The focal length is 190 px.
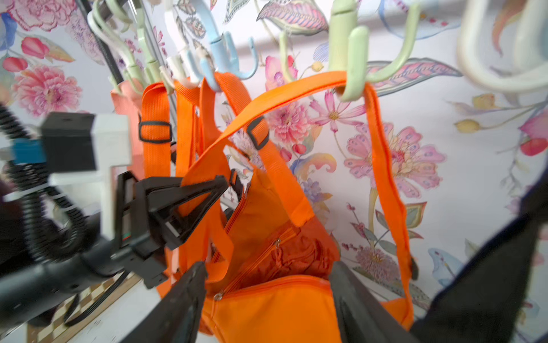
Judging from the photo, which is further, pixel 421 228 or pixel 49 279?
pixel 421 228

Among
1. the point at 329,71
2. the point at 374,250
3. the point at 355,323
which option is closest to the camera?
the point at 355,323

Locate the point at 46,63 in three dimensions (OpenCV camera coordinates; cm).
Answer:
(-57.4, -24.3, 49.6)

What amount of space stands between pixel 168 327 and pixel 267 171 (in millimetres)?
186

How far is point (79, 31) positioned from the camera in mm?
527

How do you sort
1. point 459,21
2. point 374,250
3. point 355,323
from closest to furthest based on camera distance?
point 355,323 < point 459,21 < point 374,250

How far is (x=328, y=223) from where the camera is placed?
0.499m

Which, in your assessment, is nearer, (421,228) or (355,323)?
(355,323)

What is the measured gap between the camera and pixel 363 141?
35.6 cm

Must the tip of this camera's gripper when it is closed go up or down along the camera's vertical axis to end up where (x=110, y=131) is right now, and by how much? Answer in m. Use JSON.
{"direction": "up", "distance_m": 0.071}

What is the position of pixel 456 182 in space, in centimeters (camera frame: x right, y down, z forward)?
(29.0, 2.6, 29.3)

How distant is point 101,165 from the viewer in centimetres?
13.2

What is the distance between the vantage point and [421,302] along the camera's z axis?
0.410m

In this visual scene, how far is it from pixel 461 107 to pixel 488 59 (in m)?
0.054

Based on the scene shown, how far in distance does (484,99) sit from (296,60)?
0.276m

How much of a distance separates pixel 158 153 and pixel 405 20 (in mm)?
386

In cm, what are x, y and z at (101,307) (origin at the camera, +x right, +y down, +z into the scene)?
(-42.2, 34.0, 48.7)

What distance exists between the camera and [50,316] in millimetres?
166

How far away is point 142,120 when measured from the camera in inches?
10.97

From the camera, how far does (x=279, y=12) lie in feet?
1.153

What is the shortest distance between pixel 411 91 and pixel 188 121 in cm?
32.6

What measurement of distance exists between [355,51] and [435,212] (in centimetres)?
36.1

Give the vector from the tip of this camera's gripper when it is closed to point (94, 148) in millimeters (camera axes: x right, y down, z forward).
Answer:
(-114, -60, 30)

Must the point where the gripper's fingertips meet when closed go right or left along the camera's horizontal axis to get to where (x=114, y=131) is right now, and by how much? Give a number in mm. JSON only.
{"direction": "left", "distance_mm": 102}

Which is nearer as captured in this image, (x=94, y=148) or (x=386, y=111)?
(x=94, y=148)

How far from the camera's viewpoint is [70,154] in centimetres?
12.3

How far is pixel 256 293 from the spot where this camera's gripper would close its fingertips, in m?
0.281
